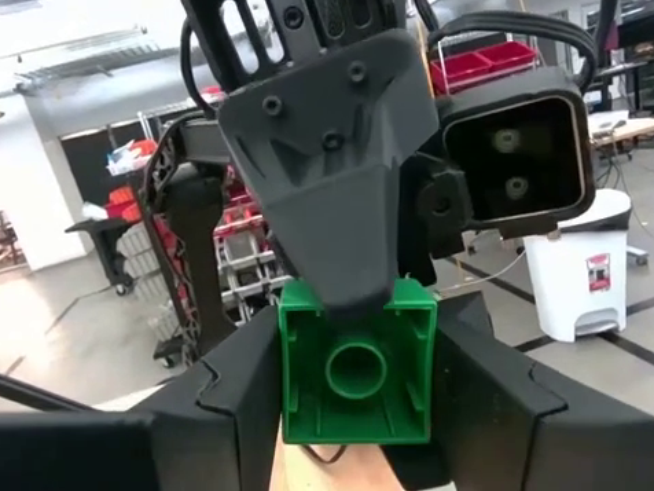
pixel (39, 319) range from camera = 4.26 metres
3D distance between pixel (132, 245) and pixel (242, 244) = 0.81 metres
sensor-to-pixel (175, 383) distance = 0.07 metres
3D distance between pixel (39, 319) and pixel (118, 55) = 2.76 metres
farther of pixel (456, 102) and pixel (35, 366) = pixel (35, 366)
